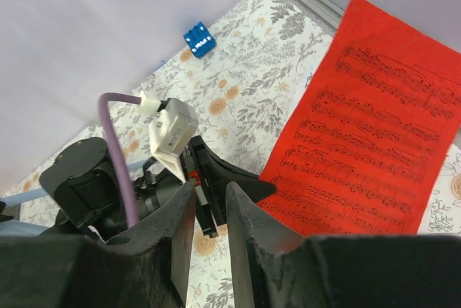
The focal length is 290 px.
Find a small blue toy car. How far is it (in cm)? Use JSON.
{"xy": [199, 41], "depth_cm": 64.5}
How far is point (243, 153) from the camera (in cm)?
50.5
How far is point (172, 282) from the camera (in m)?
0.076
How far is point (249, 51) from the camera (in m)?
0.597
